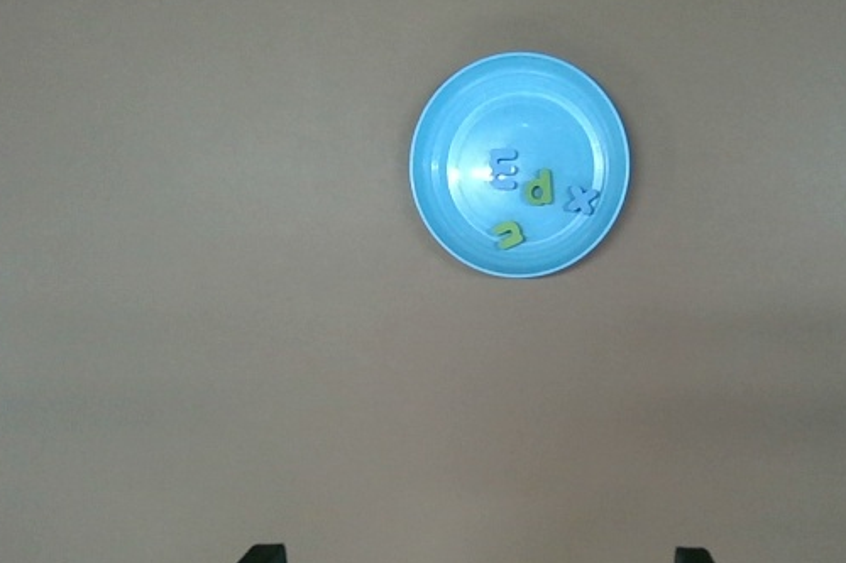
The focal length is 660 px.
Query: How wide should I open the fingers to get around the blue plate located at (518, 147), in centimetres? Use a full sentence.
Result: The blue plate located at (518, 147) is approximately 20 cm in width.
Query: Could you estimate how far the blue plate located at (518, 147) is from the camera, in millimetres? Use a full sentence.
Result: The blue plate located at (518, 147) has a depth from the camera of 606 mm.
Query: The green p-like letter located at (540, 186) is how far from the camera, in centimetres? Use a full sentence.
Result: The range from the camera to the green p-like letter located at (540, 186) is 61 cm.
